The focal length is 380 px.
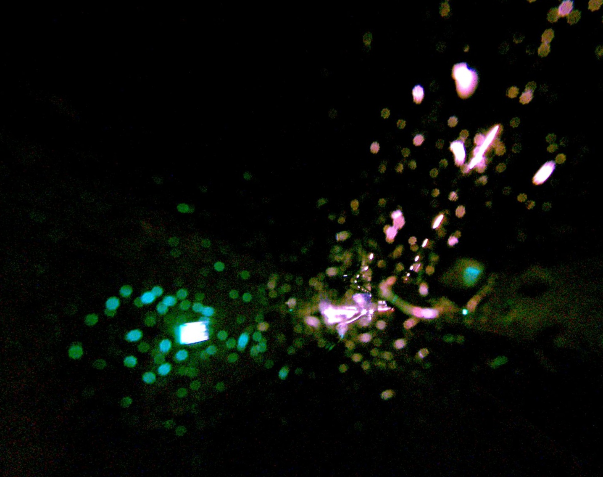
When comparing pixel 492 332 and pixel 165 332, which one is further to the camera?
pixel 492 332

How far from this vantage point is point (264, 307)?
10.8m

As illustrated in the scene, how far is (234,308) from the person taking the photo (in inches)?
333

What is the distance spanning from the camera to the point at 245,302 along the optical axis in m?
9.25

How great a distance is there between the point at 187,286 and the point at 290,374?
4.80m

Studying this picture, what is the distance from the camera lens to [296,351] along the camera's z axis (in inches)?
577

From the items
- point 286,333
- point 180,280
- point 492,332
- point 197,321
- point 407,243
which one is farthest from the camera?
point 492,332

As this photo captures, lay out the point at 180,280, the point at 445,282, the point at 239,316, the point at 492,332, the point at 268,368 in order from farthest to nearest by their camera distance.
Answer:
1. the point at 445,282
2. the point at 492,332
3. the point at 268,368
4. the point at 239,316
5. the point at 180,280

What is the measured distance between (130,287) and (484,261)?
2254 cm

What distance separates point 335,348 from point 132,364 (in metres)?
12.7

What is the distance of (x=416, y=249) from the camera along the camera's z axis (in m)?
19.5

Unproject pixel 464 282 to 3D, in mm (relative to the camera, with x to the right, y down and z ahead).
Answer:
(13196, 3313, 29529)

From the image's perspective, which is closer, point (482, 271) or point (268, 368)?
point (268, 368)

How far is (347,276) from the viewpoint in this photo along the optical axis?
36605 millimetres

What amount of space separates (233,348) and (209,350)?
4.07 feet

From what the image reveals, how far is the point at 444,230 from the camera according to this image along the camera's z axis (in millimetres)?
14617

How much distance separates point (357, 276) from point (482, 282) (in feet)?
48.5

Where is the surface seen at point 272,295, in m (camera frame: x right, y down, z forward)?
(-0.83, 1.69, 11.57)

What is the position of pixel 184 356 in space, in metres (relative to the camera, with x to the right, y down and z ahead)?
(-1.78, 1.82, 6.05)

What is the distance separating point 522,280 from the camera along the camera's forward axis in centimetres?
1606

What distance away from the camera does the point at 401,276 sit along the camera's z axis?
3722 centimetres

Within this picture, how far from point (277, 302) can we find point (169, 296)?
20.6 feet

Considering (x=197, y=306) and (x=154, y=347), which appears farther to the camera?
(x=197, y=306)
